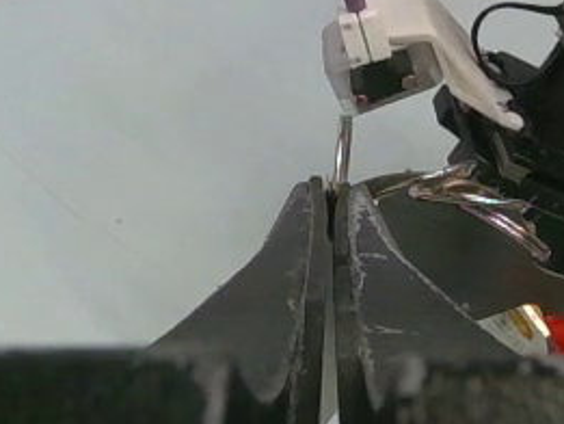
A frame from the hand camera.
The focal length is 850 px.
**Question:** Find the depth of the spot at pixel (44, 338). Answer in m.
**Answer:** The depth is 0.477 meters.

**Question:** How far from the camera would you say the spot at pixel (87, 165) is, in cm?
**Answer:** I'd estimate 57.0 centimeters.

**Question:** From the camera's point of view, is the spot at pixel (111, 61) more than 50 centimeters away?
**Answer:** Yes

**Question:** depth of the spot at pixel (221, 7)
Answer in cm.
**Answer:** Somewhere near 68.0 centimeters.

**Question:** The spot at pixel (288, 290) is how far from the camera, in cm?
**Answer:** Estimated at 9.9 centimeters.

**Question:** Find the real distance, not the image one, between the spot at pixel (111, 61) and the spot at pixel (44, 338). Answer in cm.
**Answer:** My estimate is 24.8 centimeters.

